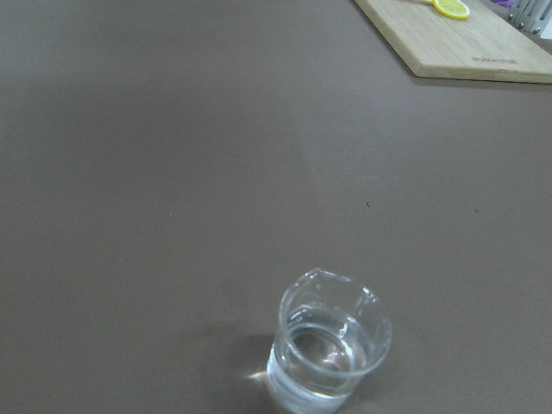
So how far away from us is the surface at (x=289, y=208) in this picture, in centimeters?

30.4 cm

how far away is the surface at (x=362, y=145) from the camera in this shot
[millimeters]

375 mm

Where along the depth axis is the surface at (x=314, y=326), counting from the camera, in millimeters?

215 mm

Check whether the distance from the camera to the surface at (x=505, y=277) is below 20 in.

yes

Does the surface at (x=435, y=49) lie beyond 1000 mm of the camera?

no

